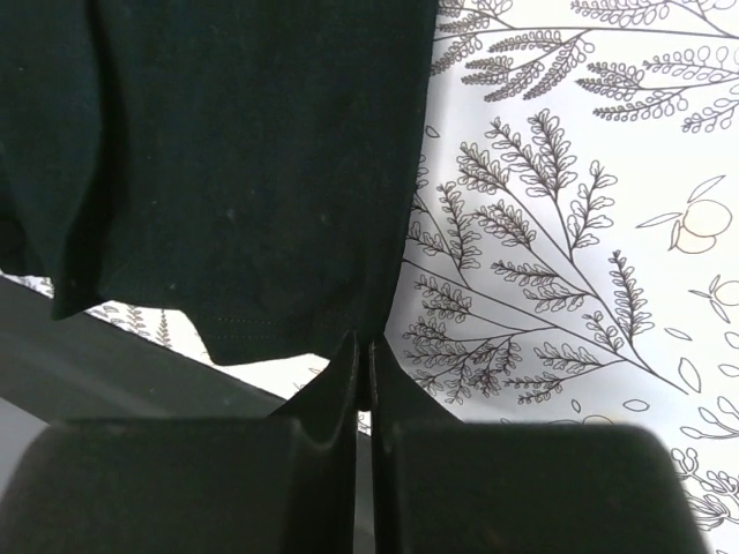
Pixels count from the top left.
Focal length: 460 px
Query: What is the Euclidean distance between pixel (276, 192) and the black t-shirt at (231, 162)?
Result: Best guess: 1.8 cm.
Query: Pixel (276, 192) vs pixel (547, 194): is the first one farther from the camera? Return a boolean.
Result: True
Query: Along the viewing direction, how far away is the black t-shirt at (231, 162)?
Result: 14.5 cm or so.
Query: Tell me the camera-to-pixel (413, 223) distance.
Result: The camera is 13.6 cm from pixel (413, 223).
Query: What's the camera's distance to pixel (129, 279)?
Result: I'd estimate 18.4 cm.
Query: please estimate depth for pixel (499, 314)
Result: Somewhere near 13.7 cm.
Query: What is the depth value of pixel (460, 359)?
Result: Approximately 15.1 cm.
